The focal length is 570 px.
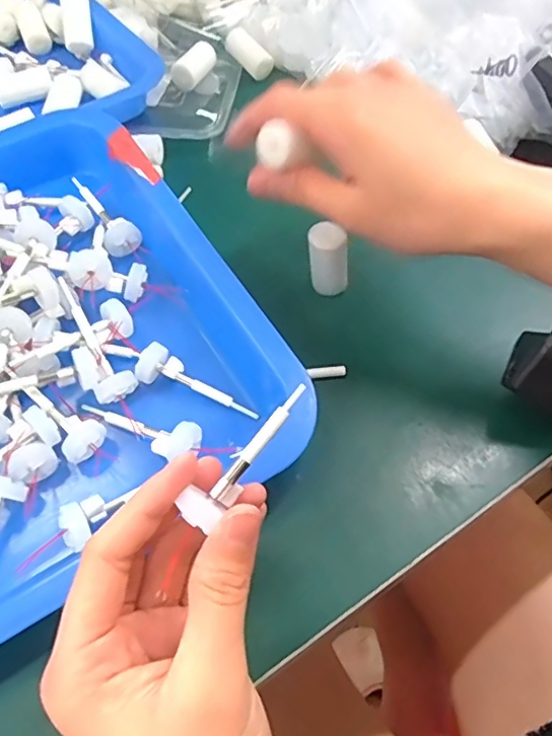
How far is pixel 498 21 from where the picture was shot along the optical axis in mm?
318

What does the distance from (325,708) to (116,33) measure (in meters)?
0.51

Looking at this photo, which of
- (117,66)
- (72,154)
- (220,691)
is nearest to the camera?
(220,691)

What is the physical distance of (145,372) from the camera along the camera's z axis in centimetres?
28.4

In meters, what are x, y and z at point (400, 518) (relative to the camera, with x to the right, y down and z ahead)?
(0.056, 0.068, 0.258)

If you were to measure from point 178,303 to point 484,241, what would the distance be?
0.15 meters

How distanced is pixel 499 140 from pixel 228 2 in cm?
27.2

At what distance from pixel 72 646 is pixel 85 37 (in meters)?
0.43

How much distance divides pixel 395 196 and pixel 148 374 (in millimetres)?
143

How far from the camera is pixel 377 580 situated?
240 millimetres

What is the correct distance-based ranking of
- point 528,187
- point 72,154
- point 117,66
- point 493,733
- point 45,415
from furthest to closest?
point 117,66 > point 493,733 > point 72,154 > point 45,415 > point 528,187

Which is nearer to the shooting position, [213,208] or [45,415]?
[45,415]

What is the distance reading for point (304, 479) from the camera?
26.8cm

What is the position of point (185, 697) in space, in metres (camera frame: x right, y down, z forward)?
(-0.026, 0.095, 0.165)

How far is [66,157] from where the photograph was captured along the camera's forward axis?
0.35 metres

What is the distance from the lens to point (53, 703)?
171mm

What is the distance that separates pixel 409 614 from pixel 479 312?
305 mm

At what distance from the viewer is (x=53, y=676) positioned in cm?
17.3

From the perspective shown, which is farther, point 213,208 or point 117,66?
point 117,66

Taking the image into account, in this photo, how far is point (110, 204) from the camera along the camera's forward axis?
34.8 cm

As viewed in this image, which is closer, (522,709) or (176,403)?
(176,403)

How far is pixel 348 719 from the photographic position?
15.71 inches

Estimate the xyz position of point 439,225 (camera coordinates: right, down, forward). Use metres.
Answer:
(0.068, -0.060, 0.238)
